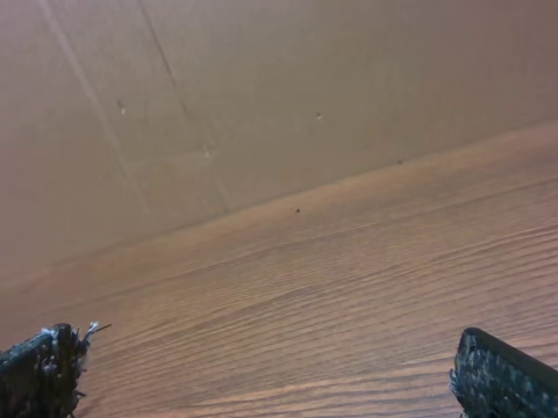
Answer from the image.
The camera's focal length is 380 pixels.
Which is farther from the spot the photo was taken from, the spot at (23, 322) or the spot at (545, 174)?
The spot at (23, 322).
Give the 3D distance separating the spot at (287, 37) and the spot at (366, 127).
About 0.179m.
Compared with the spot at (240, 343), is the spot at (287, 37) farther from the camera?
Yes.
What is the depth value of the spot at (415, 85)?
About 0.561m.
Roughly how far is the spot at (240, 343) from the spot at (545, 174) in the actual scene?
About 0.402m.
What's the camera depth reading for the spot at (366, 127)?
About 0.590m.
